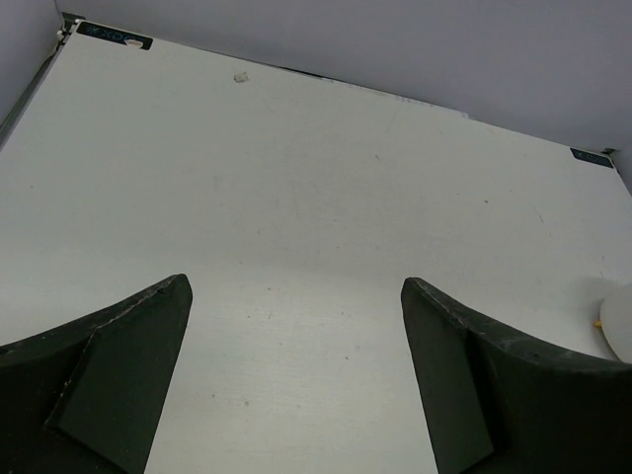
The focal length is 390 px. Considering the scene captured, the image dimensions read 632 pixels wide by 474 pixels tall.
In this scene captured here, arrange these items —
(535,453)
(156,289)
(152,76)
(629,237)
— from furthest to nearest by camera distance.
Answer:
(629,237) > (152,76) > (156,289) > (535,453)

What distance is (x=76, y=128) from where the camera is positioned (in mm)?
511

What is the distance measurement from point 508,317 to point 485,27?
19.46 inches

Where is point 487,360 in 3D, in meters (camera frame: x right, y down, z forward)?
(0.036, 0.025, 0.078)

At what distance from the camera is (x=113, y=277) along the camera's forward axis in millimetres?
424

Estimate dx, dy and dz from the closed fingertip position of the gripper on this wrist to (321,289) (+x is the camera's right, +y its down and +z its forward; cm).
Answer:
(2.2, 4.5, 33.9)

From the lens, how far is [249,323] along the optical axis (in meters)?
0.44

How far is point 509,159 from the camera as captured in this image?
75.1 cm

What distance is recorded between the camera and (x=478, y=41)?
686 millimetres

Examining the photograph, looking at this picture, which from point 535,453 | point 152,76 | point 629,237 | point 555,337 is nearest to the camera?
point 535,453

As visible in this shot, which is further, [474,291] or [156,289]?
[474,291]

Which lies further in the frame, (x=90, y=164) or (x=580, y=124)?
(x=580, y=124)

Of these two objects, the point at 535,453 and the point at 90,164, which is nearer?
the point at 535,453

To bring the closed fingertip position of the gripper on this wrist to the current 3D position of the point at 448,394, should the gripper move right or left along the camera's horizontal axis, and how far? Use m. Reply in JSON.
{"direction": "right", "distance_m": 0.042}

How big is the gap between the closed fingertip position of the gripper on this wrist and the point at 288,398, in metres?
0.30

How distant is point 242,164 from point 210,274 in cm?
18.1

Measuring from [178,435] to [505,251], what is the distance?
53.1 cm

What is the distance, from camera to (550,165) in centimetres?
78.1

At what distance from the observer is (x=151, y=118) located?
0.56 metres

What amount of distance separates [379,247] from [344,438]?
0.25m

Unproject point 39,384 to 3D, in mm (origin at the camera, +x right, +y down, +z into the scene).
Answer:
(-48, 26, 68)

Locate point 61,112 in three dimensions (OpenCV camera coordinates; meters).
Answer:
(-0.334, -0.174, 0.518)

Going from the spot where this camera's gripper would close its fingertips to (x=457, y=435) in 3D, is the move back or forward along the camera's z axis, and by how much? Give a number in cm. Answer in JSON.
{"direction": "back", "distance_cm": 5.5}

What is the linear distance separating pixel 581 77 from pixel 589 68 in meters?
0.02

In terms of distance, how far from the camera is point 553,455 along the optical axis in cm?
6.2

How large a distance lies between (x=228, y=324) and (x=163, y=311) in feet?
1.05

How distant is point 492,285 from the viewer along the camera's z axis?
22.46 inches
